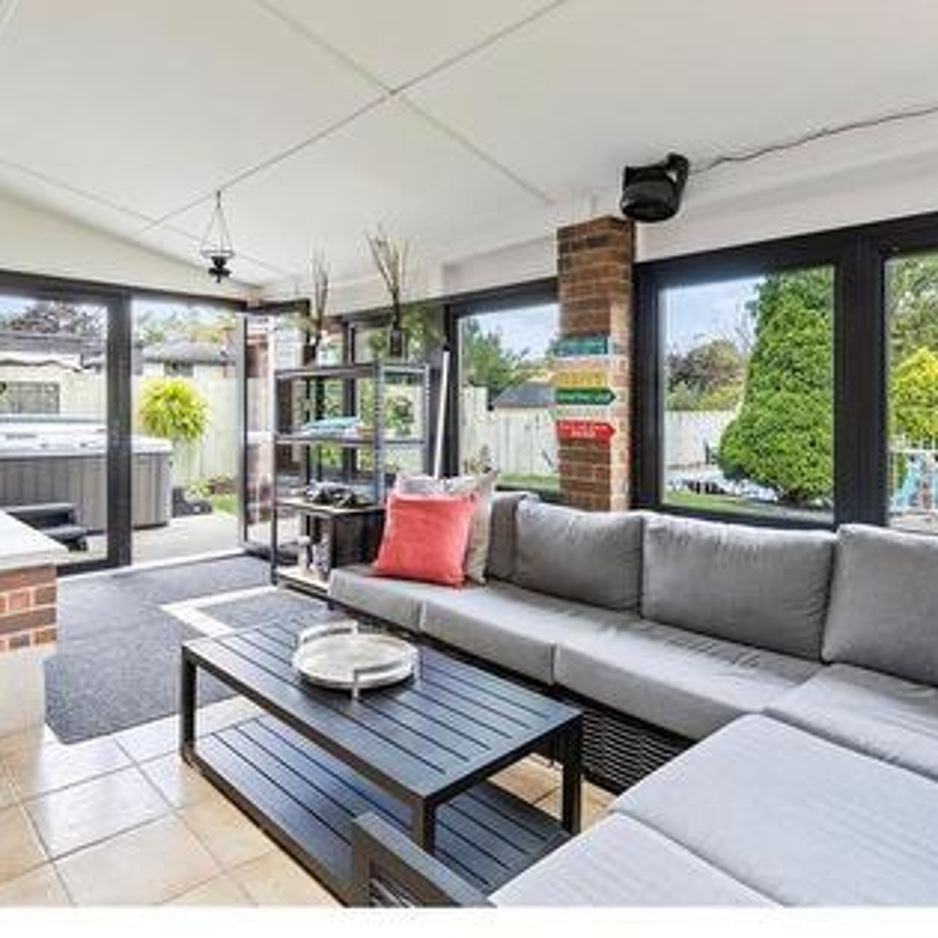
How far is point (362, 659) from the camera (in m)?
2.096
